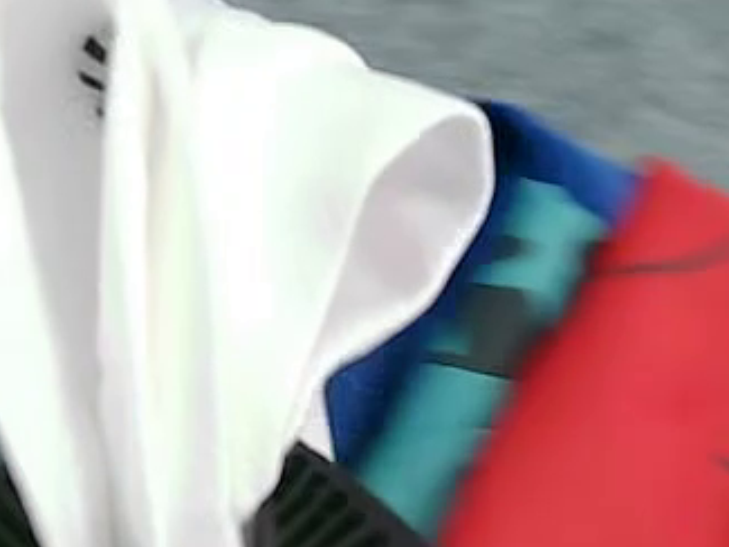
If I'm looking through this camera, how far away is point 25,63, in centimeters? Roughly 11.1 cm from the viewpoint.
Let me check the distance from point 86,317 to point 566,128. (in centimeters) It's about 20.1 cm.
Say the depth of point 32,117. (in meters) 0.112 m.
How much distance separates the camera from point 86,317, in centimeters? Point 86,317 sits about 11.2 cm away.
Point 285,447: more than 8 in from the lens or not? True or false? False
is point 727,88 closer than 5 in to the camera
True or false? False
